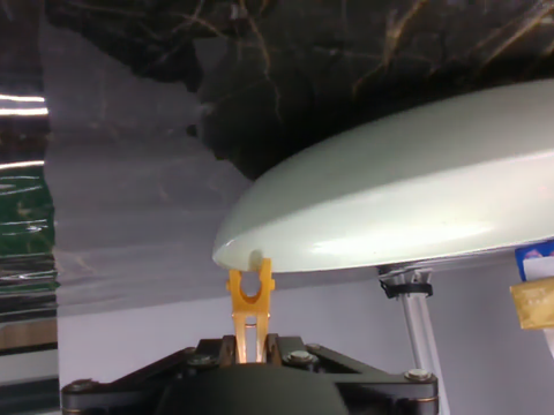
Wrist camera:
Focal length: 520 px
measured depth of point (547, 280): 58.8 centimeters
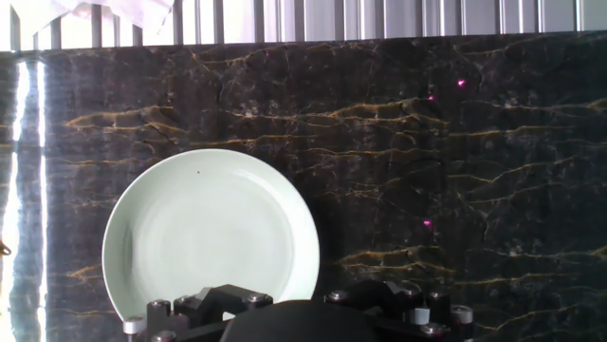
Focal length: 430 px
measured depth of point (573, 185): 43.3 centimeters
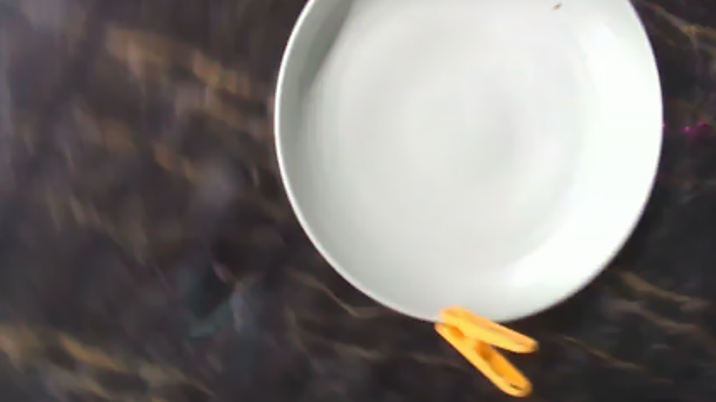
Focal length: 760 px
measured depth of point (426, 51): 40.2 centimeters
